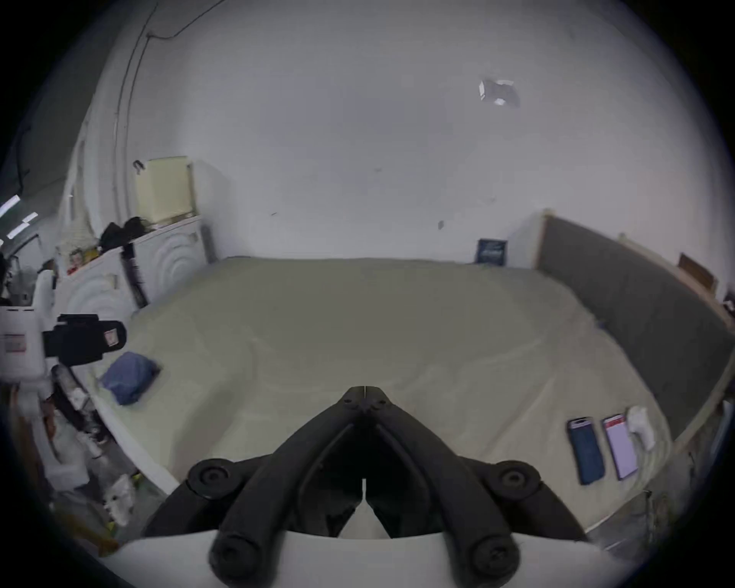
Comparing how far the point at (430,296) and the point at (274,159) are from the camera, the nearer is the point at (430,296).
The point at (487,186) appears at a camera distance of 93.3cm.
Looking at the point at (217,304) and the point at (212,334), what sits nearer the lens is the point at (212,334).
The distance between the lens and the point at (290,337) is 55.9cm.
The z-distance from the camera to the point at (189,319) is 63.4cm.
